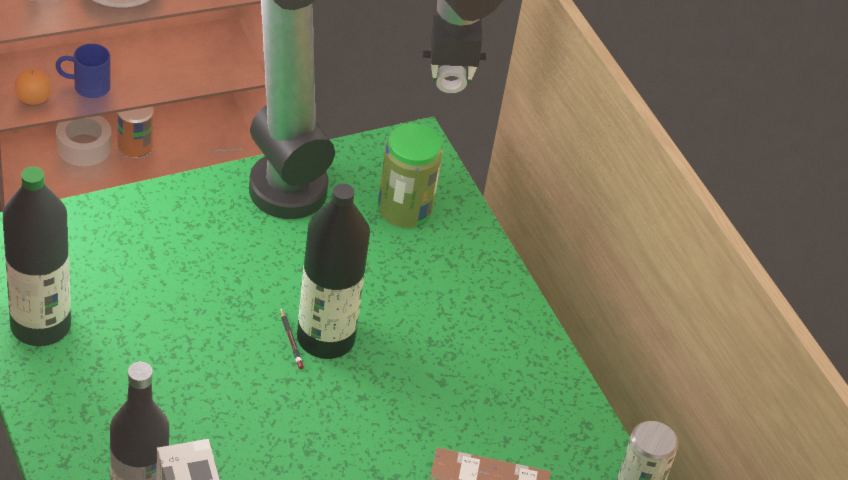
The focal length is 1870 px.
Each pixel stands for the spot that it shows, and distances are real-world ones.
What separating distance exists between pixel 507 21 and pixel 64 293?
1947 mm

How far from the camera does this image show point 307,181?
2.897 metres

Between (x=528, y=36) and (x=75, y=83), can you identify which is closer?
(x=528, y=36)

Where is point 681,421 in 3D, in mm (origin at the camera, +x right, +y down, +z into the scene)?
(394, 278, 2858)

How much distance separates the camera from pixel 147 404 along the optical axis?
235.0cm

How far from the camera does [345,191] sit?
2558mm

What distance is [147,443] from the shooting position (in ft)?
7.796

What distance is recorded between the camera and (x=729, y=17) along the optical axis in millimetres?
4481

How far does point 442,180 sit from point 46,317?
710mm

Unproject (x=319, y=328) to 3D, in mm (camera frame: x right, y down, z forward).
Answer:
(-152, 128, 2706)

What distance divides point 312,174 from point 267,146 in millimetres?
84

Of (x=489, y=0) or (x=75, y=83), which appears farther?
(x=75, y=83)

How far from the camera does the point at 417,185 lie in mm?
2878

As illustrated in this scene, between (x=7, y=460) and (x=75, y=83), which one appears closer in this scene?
(x=7, y=460)

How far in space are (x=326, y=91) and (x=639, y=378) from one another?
1.419 metres

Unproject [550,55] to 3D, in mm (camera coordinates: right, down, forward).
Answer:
(203, -296, 2988)

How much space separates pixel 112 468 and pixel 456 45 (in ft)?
2.909

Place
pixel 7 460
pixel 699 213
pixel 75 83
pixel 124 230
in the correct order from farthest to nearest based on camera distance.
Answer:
pixel 75 83 > pixel 7 460 > pixel 124 230 > pixel 699 213

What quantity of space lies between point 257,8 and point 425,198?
1.003 m

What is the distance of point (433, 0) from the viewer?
14.423ft

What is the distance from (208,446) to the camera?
2.360 m

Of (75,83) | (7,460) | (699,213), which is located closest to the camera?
(699,213)

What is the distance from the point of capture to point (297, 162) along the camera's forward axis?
285.1 centimetres
